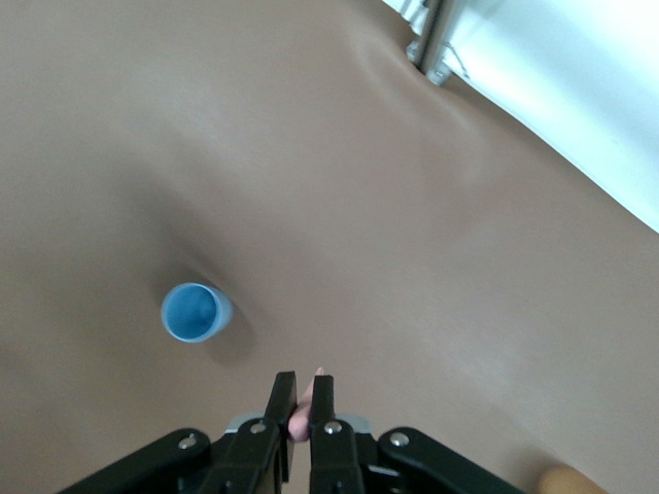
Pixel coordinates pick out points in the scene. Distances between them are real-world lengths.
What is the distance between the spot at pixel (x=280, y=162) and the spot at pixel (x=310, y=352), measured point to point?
The distance from the spot at pixel (x=280, y=162) to the spot at pixel (x=310, y=352) is 0.31 m.
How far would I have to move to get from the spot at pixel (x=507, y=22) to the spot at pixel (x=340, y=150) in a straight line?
Measured in 3D, the distance from the spot at pixel (x=507, y=22) to the spot at pixel (x=340, y=150) is 0.29 m.
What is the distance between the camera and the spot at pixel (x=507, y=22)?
Relative to the camera, the spot at pixel (x=507, y=22) sits at a depth of 0.52 m.
